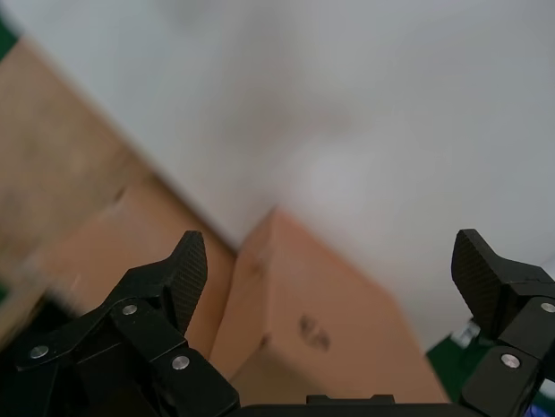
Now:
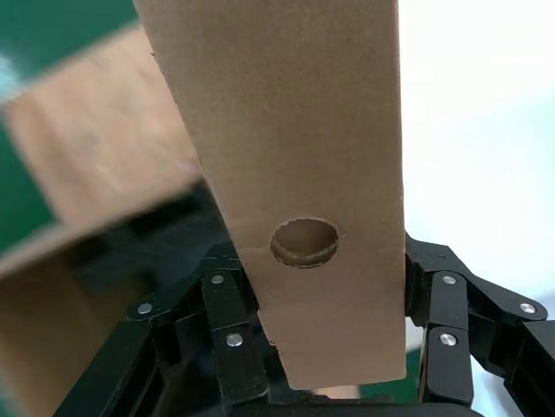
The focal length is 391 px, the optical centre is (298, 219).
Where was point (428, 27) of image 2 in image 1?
out of view
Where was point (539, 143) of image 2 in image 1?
[519, 49]
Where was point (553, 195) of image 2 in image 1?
[552, 109]
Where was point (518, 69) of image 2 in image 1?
out of view
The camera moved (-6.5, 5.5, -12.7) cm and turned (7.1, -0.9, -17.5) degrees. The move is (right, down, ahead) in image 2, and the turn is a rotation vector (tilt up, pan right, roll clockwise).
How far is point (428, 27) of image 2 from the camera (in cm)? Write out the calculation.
Match in image 1: out of view, so can't triangulate
Estimated depth ≈ 48.2 cm
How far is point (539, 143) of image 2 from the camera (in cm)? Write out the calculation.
Match in image 1: (519, 49)
Lens distortion: small
With the camera's turn undone = (519, 49) rotated by (-7.1, 0.9, 17.5) degrees = (552, 174)
Parallax in y = 174 - 143 = 31 px
Pixels from centre = 174 - 219 = -45 px
Depth = (focal length * move down - pixels from centre * move ahead) / parallax = (391 * 5.5 - (-45) * (-12.7)) / 31 = (2150.5 - 571.5) / 31 = 1579 / 31 = 50.9 cm
